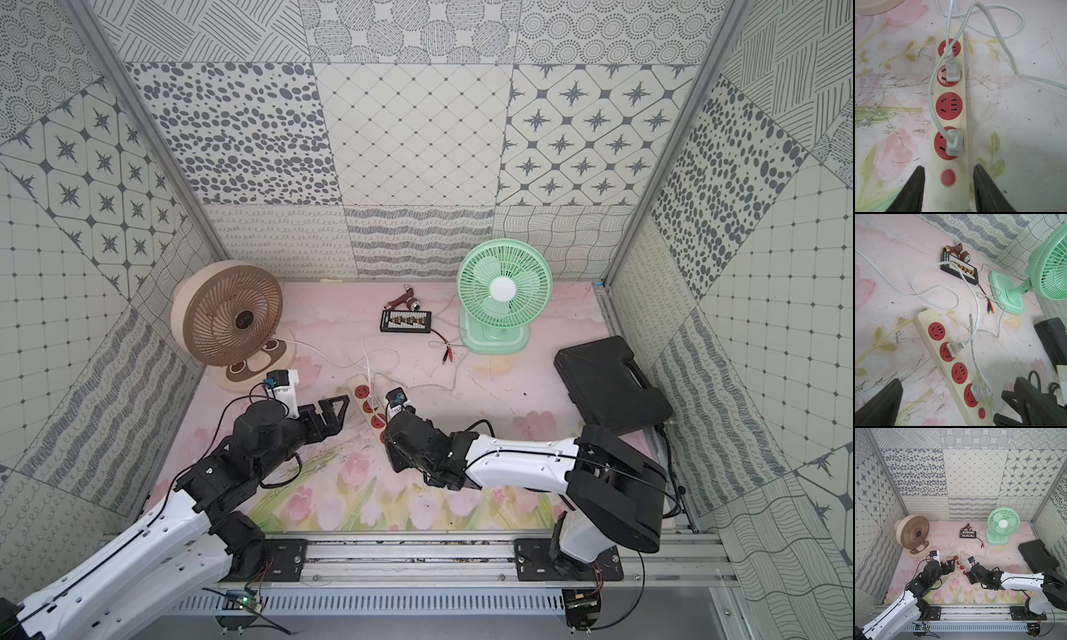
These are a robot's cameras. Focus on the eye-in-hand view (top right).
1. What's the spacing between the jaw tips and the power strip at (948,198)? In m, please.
0.059 m
